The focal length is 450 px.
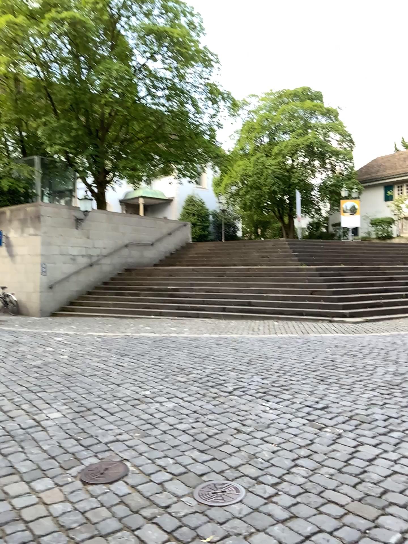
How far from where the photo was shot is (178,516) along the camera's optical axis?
2.39 meters

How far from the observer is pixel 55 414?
4012mm

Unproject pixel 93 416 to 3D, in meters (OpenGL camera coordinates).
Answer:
(-0.97, -1.27, -3.95)

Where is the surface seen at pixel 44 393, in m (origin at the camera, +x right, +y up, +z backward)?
(-1.64, -1.26, -4.64)

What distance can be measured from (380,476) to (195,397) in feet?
6.82

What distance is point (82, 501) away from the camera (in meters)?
2.57

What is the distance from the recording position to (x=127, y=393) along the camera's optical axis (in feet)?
15.2

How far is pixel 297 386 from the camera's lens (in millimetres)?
4719

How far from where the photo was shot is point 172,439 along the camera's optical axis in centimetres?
341

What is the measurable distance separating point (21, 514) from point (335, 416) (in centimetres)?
250

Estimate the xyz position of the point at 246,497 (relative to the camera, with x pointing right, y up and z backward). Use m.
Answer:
(0.24, -1.28, -2.56)

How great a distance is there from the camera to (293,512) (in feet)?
7.87

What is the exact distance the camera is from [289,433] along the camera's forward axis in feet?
11.4

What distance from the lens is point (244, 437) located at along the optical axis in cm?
342
